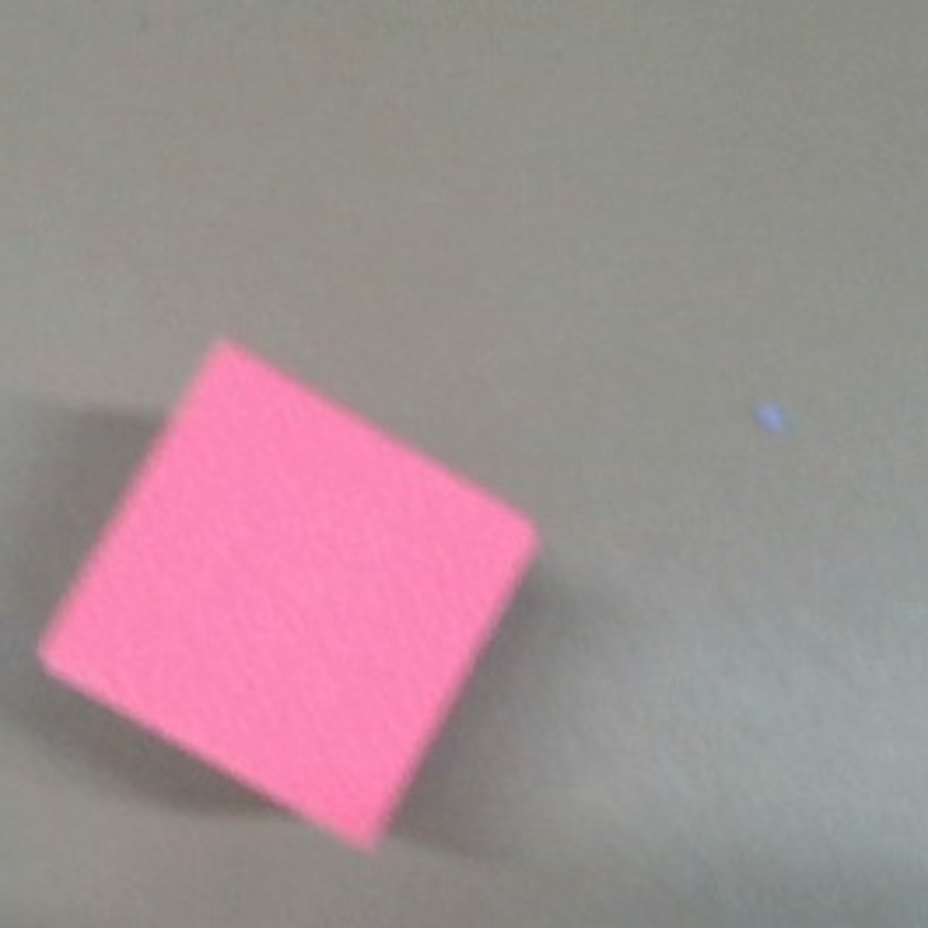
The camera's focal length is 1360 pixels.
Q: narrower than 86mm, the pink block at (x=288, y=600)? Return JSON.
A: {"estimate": true}
